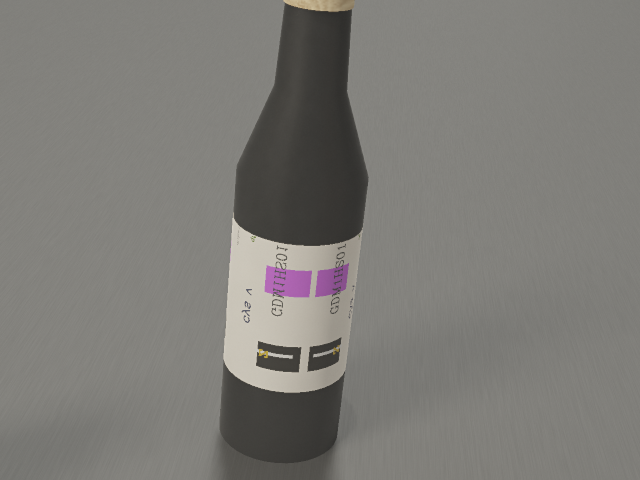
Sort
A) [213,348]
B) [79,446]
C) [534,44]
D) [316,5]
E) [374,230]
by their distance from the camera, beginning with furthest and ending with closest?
[534,44] > [374,230] > [213,348] > [79,446] > [316,5]

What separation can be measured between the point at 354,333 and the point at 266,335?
15.7 centimetres

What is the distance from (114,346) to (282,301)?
0.158m

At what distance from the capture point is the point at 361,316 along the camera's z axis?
642 millimetres

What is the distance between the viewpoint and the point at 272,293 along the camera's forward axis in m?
0.462

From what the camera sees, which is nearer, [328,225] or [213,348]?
[328,225]

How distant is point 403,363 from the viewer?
0.595 meters

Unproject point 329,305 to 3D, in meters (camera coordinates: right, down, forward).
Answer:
(0.004, 0.030, 0.469)

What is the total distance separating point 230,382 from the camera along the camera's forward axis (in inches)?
19.51

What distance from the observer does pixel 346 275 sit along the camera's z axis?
470mm

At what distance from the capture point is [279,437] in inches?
19.36

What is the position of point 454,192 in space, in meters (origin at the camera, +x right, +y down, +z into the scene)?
(0.111, -0.039, 0.855)

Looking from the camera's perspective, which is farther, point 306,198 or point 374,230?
point 374,230

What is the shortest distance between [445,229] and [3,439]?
391 mm

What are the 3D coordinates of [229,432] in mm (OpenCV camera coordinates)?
(-44, 94, 505)

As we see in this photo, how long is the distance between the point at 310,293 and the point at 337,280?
1.4 cm

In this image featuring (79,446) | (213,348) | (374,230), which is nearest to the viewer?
(79,446)

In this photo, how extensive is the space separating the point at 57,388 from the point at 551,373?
0.277m

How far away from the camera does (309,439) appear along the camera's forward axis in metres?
0.497

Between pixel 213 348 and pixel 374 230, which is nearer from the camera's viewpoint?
pixel 213 348

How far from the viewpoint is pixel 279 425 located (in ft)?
1.604

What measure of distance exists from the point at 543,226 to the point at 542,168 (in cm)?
14.0

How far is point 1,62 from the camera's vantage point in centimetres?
107.6
